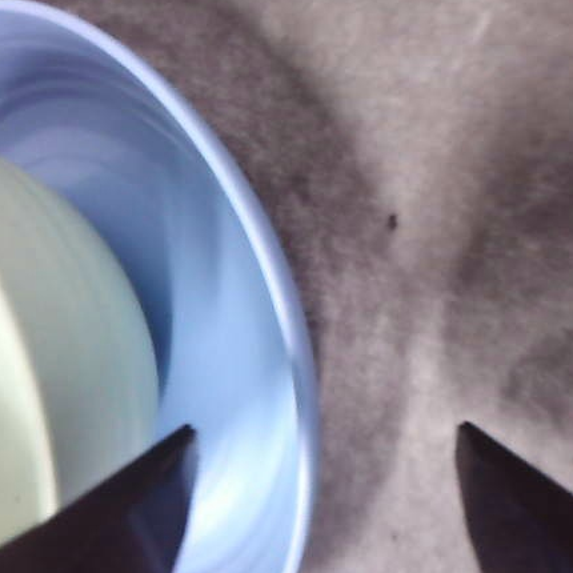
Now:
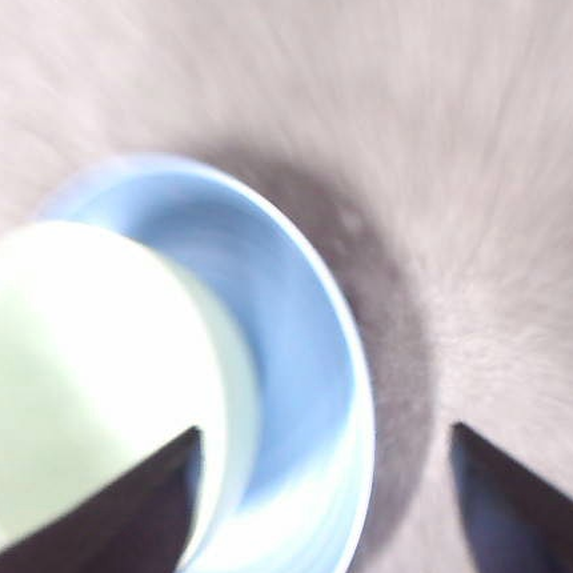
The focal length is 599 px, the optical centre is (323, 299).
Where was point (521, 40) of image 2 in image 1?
out of view
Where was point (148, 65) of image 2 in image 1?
out of view
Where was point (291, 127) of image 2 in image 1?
out of view
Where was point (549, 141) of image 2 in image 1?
out of view
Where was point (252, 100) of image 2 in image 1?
out of view
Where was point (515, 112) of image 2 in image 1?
out of view
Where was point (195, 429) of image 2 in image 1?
on the gripper
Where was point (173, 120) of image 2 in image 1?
out of view
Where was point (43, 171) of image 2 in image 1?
out of view
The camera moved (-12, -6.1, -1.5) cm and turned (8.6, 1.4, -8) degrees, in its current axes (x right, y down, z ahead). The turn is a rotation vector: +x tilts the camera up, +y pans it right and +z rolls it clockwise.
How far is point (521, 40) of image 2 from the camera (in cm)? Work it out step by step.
Same point in image 1: out of view, so can't triangulate
Depth by eye ≈ 19.0 cm
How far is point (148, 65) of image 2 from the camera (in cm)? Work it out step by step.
Same point in image 1: out of view, so can't triangulate
Depth by eye ≈ 26.8 cm
